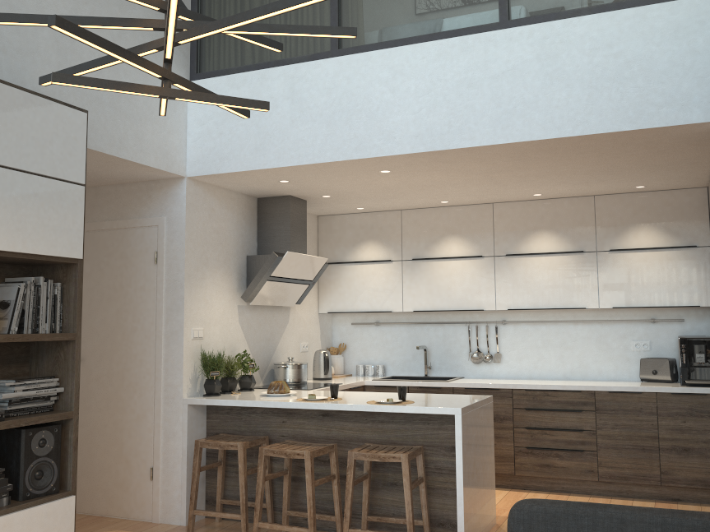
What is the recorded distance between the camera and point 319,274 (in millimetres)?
6402

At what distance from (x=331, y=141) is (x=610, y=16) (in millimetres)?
1836

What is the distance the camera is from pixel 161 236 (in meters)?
5.24

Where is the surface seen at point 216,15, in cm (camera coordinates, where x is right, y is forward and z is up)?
(-100, 525, 182)

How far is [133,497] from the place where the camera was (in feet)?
17.0

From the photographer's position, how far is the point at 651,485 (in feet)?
18.1

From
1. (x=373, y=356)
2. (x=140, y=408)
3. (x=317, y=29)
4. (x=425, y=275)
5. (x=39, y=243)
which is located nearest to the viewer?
(x=317, y=29)

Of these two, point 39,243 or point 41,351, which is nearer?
point 39,243

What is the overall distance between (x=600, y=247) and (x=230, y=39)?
337 centimetres

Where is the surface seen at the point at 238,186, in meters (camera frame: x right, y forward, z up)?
(-0.89, 5.56, 0.61)

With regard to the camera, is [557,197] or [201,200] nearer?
[201,200]

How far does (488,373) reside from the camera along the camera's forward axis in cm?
664

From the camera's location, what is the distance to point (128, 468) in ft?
17.1

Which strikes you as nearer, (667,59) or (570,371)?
(667,59)

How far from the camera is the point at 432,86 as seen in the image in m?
4.49

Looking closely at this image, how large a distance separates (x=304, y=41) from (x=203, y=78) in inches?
32.3

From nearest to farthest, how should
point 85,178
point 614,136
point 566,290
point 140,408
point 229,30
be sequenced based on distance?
point 229,30 → point 85,178 → point 614,136 → point 140,408 → point 566,290

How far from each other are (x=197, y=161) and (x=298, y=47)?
1073 millimetres

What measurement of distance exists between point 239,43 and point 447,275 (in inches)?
107

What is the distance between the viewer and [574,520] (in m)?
2.75

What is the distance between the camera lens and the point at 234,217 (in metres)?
5.75

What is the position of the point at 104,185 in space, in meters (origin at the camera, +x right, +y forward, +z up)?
(-1.87, 5.49, 0.60)

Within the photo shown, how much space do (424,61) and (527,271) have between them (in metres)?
2.41
